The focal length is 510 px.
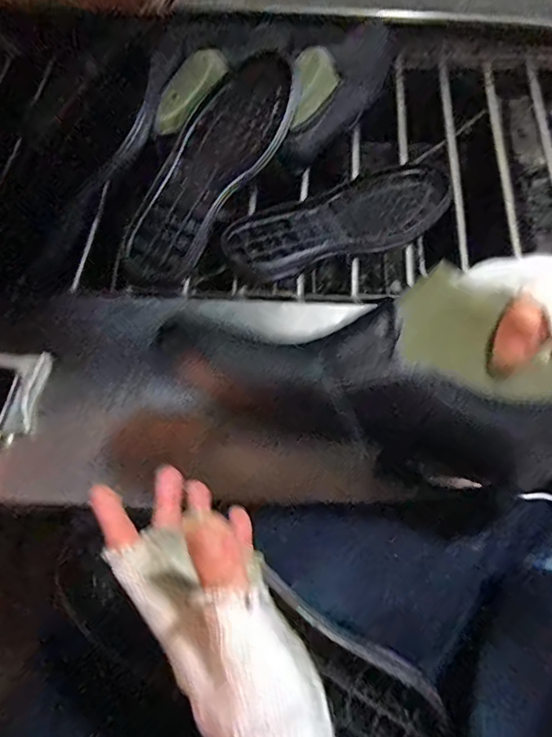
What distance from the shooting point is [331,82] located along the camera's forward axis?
63.1 cm

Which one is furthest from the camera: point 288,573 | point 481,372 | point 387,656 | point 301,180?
point 301,180

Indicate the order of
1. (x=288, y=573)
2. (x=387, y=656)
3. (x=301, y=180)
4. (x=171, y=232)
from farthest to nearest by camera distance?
(x=301, y=180), (x=171, y=232), (x=288, y=573), (x=387, y=656)

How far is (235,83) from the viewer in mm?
570

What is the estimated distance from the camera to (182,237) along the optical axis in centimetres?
59.2

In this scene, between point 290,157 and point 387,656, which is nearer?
point 387,656

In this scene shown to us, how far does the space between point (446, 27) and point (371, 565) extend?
2.407ft

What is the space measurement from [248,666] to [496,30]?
0.857m

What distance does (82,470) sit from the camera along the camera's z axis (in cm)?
46.5

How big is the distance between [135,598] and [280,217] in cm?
47.2

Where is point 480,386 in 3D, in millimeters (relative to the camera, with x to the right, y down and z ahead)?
(129, 11, 324)

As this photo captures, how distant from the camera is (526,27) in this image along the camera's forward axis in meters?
0.728

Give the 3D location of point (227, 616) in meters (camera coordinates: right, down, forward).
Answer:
(-0.022, 0.113, 0.233)

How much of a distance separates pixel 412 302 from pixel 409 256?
1.009 ft

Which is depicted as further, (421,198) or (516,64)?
(516,64)

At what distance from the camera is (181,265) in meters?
0.592

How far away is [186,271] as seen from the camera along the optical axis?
1.945ft

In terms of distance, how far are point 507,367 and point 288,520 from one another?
0.215 m

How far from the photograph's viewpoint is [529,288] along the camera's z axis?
31.3cm

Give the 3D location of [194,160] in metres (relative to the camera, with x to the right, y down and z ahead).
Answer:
(-0.092, -0.236, 0.584)

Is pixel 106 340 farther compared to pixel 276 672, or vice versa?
pixel 106 340

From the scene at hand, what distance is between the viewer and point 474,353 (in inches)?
12.69

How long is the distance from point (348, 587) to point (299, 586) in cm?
3.8
